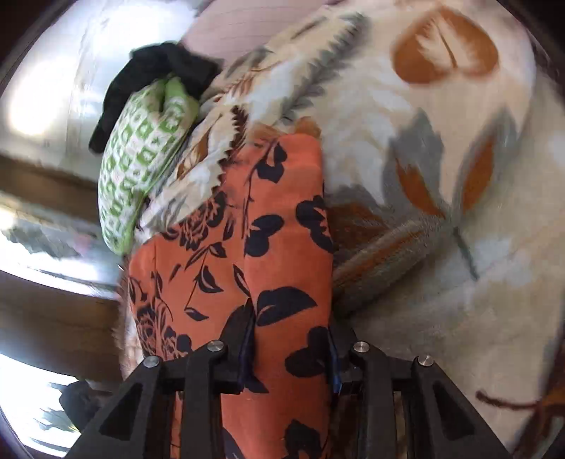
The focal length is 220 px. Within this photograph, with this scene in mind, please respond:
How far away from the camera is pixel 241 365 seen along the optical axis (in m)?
0.071

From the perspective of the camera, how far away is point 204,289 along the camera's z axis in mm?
144

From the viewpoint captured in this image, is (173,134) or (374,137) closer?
(374,137)

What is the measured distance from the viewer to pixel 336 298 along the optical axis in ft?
0.361

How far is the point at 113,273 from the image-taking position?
2.739ft

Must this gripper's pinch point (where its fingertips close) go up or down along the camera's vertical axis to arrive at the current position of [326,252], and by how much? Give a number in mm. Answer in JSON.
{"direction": "up", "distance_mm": 35}

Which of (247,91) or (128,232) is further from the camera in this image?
(128,232)

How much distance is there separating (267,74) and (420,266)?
0.316m

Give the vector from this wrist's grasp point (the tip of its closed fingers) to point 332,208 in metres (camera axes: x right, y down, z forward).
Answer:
(0.027, -0.061, 0.002)

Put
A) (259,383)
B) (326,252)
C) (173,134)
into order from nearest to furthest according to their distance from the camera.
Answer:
(259,383) → (326,252) → (173,134)

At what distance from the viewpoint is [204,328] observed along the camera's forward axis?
5.18 inches

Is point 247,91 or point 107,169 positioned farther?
point 107,169

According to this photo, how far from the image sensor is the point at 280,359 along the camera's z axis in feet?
0.272

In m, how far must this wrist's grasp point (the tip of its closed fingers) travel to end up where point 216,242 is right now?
0.070

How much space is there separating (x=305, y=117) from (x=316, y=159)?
0.081 metres

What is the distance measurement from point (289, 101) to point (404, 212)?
0.176m

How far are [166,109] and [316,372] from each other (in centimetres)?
47.4

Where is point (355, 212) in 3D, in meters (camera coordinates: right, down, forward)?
(0.040, -0.021, 0.120)

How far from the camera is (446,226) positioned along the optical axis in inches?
3.16

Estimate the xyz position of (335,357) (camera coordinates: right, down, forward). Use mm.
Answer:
(19, 41, 73)

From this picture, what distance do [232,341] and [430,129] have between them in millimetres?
154

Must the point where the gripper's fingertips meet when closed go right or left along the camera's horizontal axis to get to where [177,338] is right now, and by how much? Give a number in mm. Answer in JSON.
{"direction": "left", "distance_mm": 88}

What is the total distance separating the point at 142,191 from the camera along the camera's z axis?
431mm

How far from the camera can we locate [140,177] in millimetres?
382

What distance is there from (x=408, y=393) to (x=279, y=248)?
0.280 ft

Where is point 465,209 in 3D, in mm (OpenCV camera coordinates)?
(84, -18, 75)

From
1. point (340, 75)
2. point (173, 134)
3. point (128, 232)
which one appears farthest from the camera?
point (128, 232)
